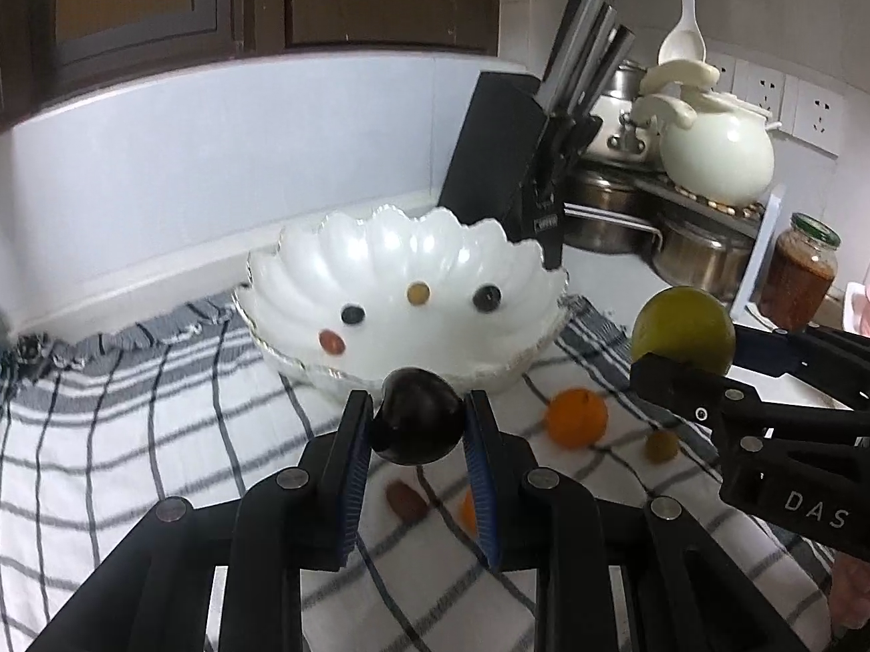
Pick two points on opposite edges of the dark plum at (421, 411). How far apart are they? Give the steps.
Actual span ~ 2.8 cm
Endpoints: (406, 465), (433, 373)
Span in the image = sqrt((433 - 406)**2 + (465 - 373)**2) = 96 px
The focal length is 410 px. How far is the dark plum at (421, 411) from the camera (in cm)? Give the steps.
Distance from the camera = focal length * actual span / span in the image = 410 * 2.8 / 96 = 12.0 cm
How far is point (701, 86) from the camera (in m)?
0.32
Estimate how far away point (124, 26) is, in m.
0.34
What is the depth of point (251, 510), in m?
0.06
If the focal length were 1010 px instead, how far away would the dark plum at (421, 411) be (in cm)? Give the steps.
Distance from the camera = focal length * actual span / span in the image = 1010 * 2.8 / 96 = 29.5 cm
